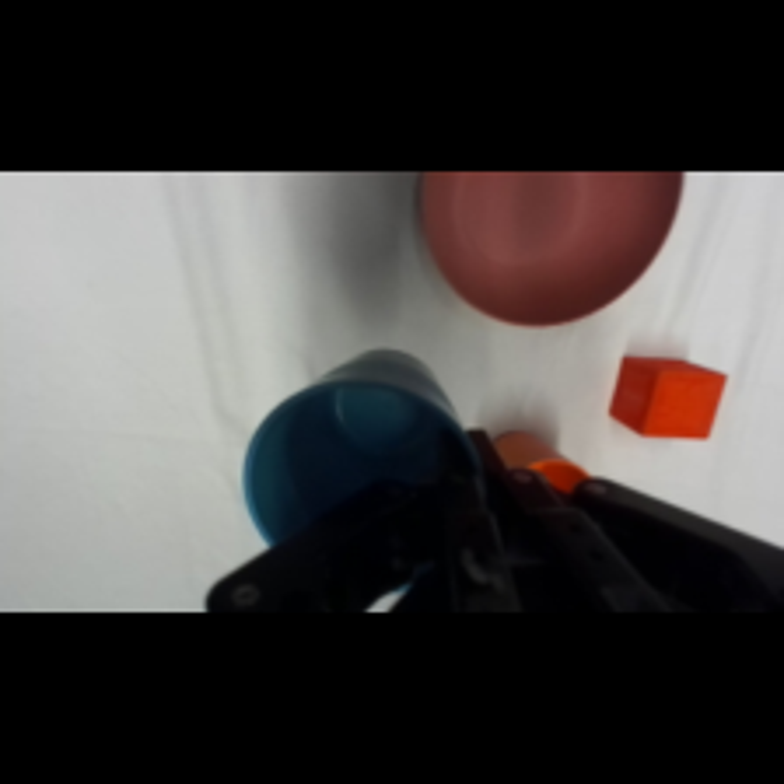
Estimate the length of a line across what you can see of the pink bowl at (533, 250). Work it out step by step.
Real span ≈ 15.9 cm
Opposite edges: (432, 248), (659, 248)
Apparent span = 659 - 432 = 227 px
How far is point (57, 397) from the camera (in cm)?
37.2
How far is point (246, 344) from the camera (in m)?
0.365
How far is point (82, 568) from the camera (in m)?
0.424
